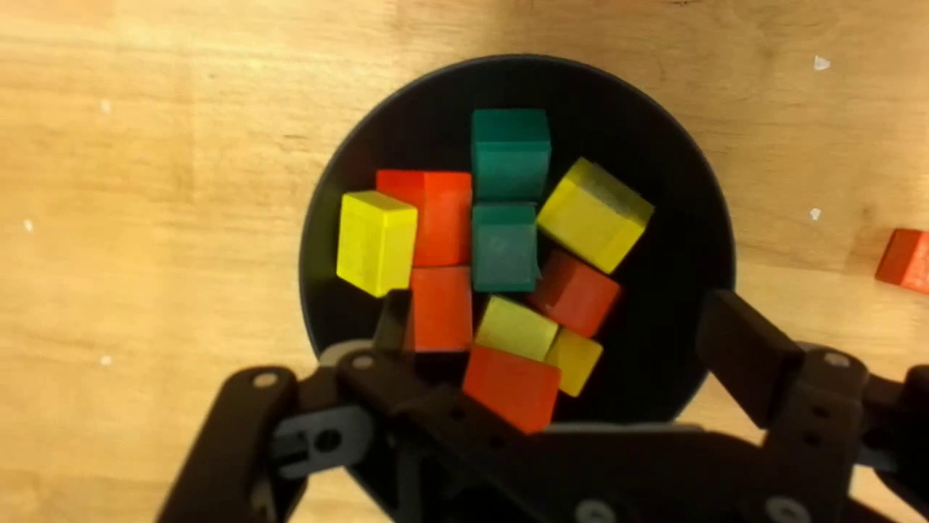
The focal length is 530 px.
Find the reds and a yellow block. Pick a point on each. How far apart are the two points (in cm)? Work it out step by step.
Reds: at (441, 297), depth ~ 23.5 cm
Yellow block: at (377, 247), depth ~ 21.5 cm
Difference in the image plane ~ 3.3 cm
Depth difference = 23.5 - 21.5 = 2.0 cm
Distance = sqrt(difference in the image plane**2 + depth difference**2) = sqrt(3.3**2 + 2.0**2) = 3.9 cm
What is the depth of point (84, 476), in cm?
29.2
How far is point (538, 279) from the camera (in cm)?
24.8
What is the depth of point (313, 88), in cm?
25.9
